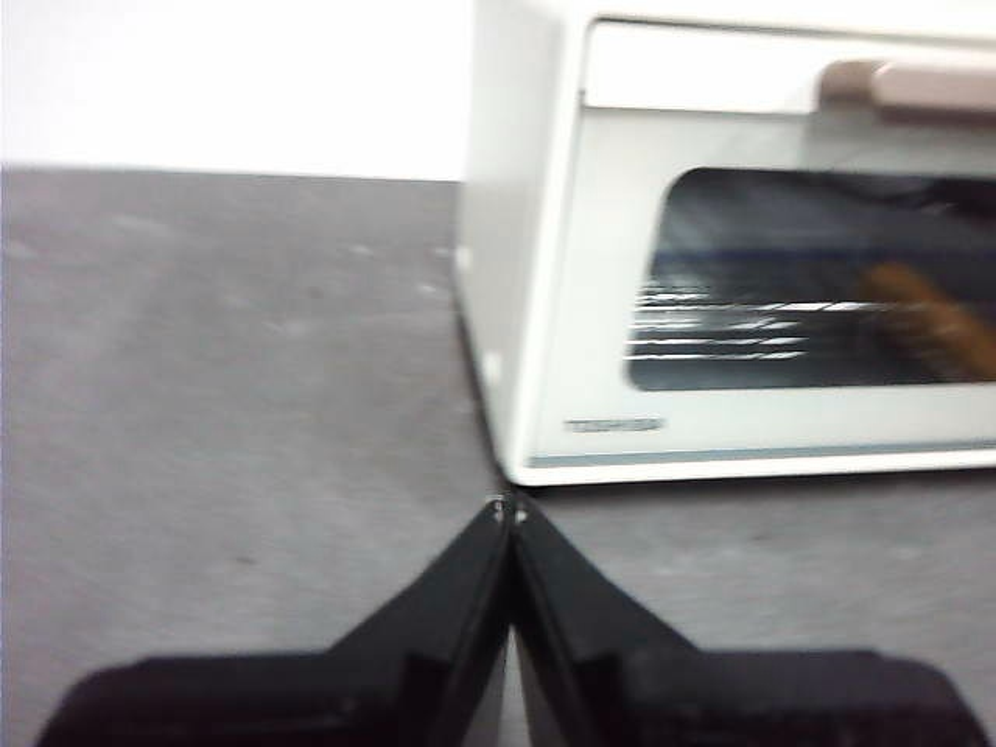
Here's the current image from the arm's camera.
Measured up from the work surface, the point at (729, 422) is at 5.3 centimeters.
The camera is 21.5 centimeters above the work surface.
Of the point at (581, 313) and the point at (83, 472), the point at (83, 472) is lower.
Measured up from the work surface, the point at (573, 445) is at 4.3 centimeters.
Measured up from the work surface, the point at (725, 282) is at 11.6 centimeters.
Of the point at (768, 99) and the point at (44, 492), the point at (768, 99) is higher.
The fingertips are 12.6 centimeters off the work surface.
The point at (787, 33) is 19.8 centimeters above the work surface.
